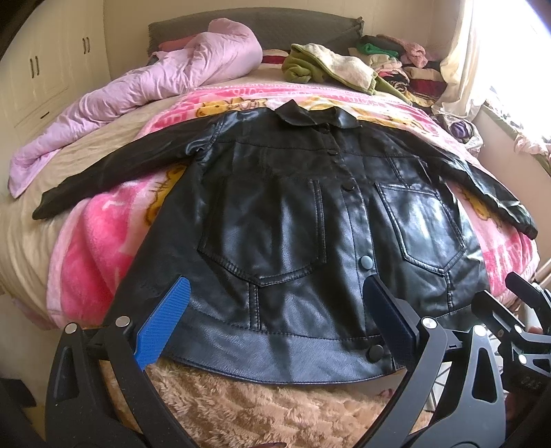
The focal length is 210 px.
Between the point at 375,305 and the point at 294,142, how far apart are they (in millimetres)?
337

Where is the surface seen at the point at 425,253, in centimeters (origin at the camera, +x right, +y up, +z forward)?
(18.9, -4.3, 21.7)

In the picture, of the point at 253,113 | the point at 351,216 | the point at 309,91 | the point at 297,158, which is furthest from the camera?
the point at 309,91

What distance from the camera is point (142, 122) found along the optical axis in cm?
54.9

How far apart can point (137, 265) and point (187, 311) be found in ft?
0.194

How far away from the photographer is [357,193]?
0.892 ft

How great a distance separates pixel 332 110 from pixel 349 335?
49.7cm

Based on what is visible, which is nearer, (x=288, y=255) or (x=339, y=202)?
(x=288, y=255)

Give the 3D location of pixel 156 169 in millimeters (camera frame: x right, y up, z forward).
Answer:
(-198, 84, 308)

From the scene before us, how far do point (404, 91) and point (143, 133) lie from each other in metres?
1.870

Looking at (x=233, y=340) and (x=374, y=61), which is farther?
(x=374, y=61)

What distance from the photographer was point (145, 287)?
5.19 inches

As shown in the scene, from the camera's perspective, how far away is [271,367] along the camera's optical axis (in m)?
0.122

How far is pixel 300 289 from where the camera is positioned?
187 mm

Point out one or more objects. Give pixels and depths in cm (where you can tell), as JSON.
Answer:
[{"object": "beige fuzzy blanket", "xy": [258, 407]}, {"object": "curtain", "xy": [475, 52]}, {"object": "black leather jacket", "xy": [293, 214], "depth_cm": 24.1}, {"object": "crumpled lilac quilt", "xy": [155, 83], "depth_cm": 62.6}, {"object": "green-and-cream garment", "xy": [327, 65], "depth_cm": 83.0}, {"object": "pink cartoon blanket", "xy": [96, 241], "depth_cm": 19.1}]

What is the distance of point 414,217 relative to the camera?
252 millimetres

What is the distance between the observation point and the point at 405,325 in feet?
0.216

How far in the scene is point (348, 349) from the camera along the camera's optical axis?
151 millimetres
